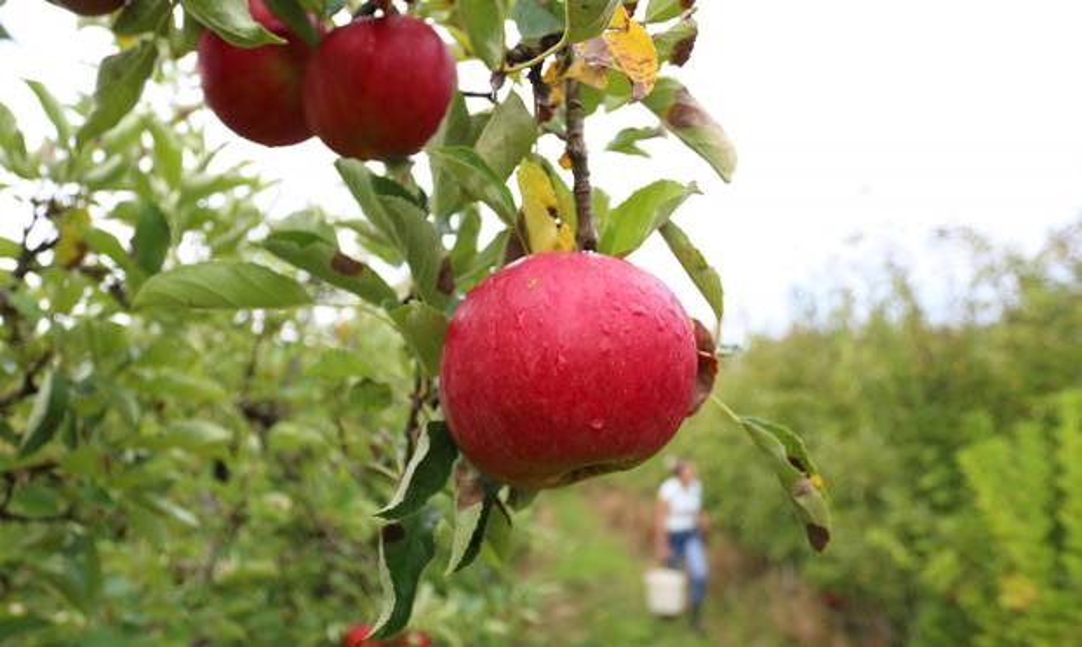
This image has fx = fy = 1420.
what depth is the green leaf located at x=221, y=287 at
Round it. Don't use digits.

fifty-three centimetres

what depth is the surface at x=606, y=49 at
Round it. Don't use digits.

forty-seven centimetres

what depth is the yellow leaf located at x=540, y=209 at
Round it. Don't use digits.

fifty centimetres

what depth is the large red apple located at x=566, y=369 at
Round it. Don't use digits.

forty-five centimetres

what depth is the surface at x=39, y=533 at
Round it. Don't use digits.

seventy-eight centimetres

what depth is the surface at x=399, y=141 at
Round it. Don't use digits.

fifty-three centimetres

Check whether the distance from the camera to the surface at x=411, y=33 is below 70 centimetres. Reply YES or NO.

YES

